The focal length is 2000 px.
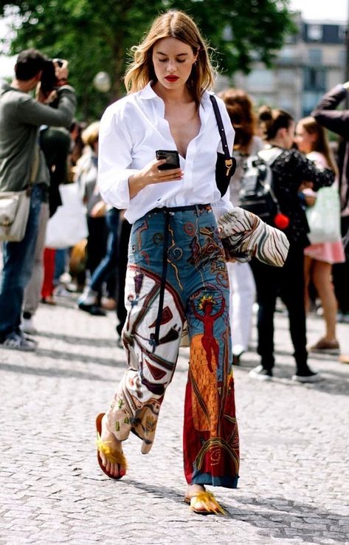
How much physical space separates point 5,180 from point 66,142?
1.07 m

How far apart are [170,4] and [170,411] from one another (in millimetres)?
46598

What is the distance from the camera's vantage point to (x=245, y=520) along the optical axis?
7.43m

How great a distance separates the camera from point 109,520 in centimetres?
714

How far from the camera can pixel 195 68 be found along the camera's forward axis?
8.03 m

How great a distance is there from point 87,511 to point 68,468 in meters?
1.21

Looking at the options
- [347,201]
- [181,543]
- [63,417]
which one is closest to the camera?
[181,543]

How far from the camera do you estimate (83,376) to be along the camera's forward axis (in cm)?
1360

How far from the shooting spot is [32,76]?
49.0 feet

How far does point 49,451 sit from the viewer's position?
356 inches

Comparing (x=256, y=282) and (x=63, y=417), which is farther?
(x=256, y=282)

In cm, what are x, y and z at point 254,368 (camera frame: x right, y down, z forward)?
(61, 74, 1536)

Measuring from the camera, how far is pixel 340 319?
24.4m

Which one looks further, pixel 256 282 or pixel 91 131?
pixel 91 131

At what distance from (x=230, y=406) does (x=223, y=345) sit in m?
0.23

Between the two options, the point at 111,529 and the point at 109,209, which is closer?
the point at 111,529

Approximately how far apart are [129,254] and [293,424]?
364 cm

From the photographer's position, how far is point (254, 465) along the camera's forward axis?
363 inches

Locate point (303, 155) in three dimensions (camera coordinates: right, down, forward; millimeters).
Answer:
(923, -836, 14318)

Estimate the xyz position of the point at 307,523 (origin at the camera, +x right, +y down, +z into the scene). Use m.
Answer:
(0.49, 0.93, 7.43)

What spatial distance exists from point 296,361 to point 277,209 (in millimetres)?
1234

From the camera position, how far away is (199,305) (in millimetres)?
7661

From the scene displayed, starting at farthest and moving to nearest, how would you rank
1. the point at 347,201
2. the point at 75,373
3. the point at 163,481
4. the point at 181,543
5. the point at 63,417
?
the point at 347,201 → the point at 75,373 → the point at 63,417 → the point at 163,481 → the point at 181,543
